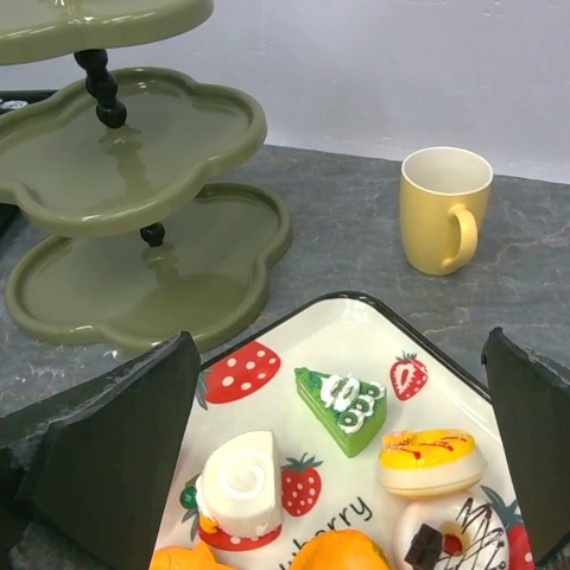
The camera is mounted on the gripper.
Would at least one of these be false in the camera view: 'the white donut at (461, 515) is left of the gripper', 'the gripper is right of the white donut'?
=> yes
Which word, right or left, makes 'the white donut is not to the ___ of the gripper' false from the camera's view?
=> right
